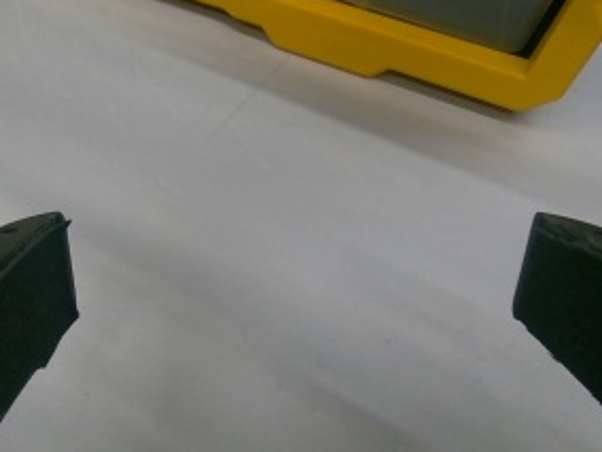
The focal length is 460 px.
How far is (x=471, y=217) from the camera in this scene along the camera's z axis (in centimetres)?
17.1

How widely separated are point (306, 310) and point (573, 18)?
0.146 m

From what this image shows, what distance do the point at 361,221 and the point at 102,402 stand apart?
0.097 m

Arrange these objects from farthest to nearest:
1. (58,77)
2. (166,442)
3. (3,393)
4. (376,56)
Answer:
(376,56), (58,77), (166,442), (3,393)

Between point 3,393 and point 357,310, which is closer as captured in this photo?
point 3,393

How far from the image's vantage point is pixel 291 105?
19.7 centimetres

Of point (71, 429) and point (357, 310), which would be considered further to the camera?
point (357, 310)

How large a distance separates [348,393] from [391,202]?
73 millimetres

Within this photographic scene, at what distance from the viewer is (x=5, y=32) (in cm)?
20.0

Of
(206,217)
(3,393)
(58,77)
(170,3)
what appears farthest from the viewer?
(170,3)

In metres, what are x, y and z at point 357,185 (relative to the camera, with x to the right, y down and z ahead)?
(0.020, -0.015, 0.171)

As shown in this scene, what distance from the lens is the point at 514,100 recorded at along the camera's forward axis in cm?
20.2

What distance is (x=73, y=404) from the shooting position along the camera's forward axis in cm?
10.7

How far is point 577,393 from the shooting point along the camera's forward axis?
0.133m

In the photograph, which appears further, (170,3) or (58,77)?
(170,3)

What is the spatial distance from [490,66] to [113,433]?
7.47 inches

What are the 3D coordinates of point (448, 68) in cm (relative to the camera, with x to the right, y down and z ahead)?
(6.3, -6.7, 20.3)

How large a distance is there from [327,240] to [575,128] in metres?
0.141

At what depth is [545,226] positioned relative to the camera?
88 millimetres

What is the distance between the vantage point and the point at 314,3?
0.208 m

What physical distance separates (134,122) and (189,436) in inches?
4.68

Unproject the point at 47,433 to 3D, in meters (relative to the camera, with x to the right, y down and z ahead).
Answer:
(-0.059, 0.049, 0.103)

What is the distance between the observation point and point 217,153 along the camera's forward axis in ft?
0.559
